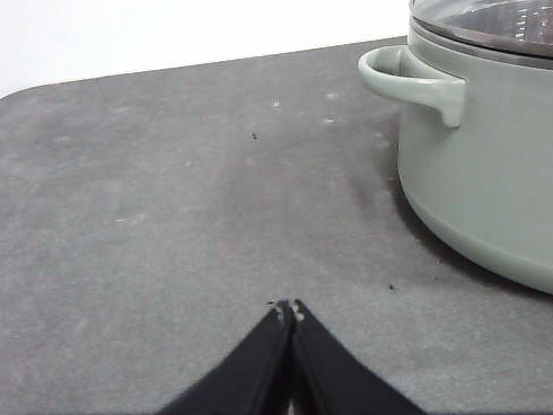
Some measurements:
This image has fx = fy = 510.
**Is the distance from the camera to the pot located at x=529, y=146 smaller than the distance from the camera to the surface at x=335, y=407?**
Nope.

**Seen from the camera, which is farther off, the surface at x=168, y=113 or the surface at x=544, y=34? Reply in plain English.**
It would be the surface at x=168, y=113.

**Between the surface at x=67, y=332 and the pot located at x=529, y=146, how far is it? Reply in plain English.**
Around 27.6 centimeters, point to point.

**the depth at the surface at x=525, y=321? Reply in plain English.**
It's roughly 27.4 centimeters from the lens.

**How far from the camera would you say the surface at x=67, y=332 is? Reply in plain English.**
I'd estimate 31.1 centimeters.

